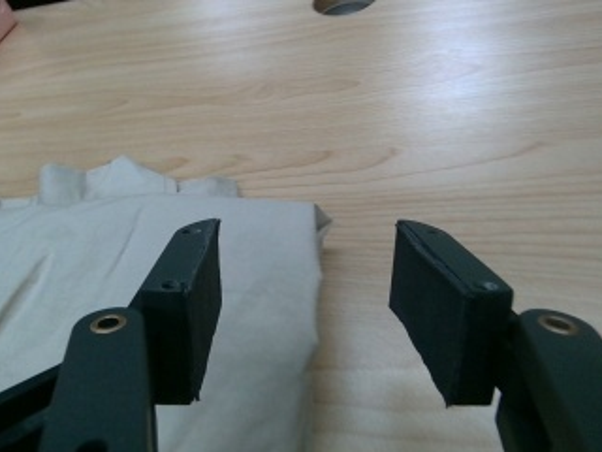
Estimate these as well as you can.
Operator: What depth does the camera see the surface at (x=567, y=42) at? Use centimeters. Return JSON.
Robot: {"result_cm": 23.5}
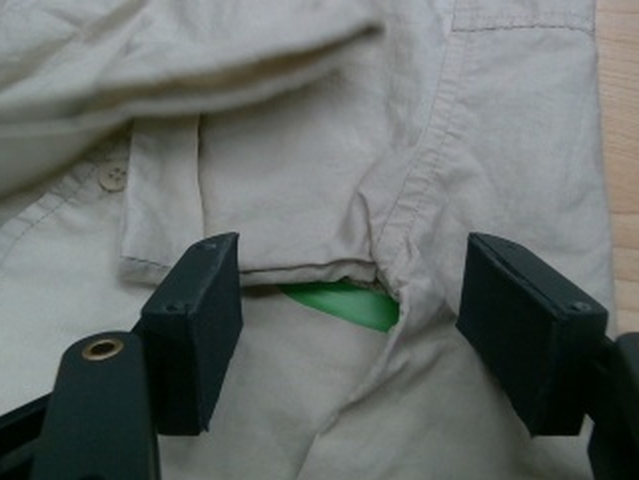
Operator: What depth does the camera see the surface at (x=216, y=165) at? Use centimeters. Return JSON.
Robot: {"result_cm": 13.2}
